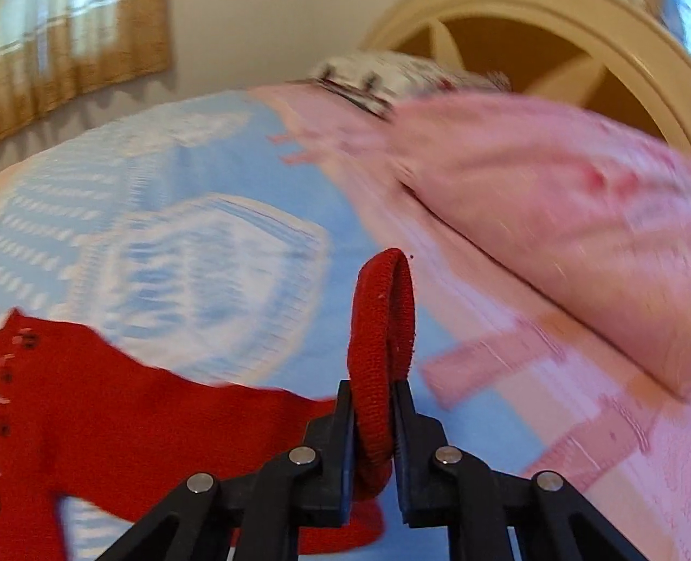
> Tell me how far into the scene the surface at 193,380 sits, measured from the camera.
About 245mm.
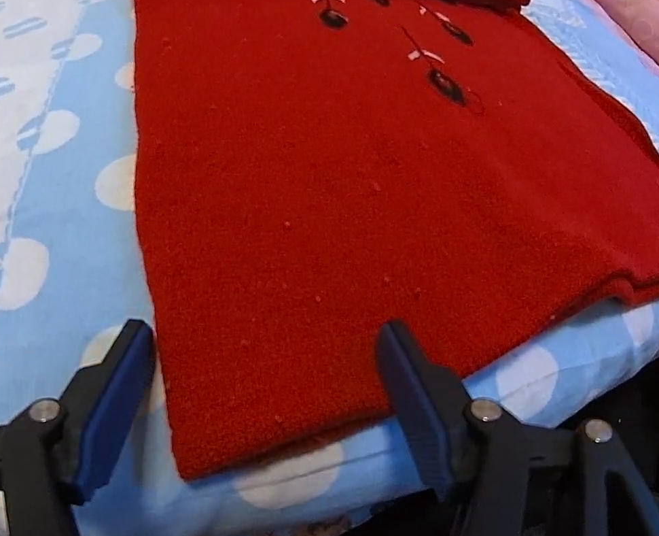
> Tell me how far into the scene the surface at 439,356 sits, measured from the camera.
About 125mm.
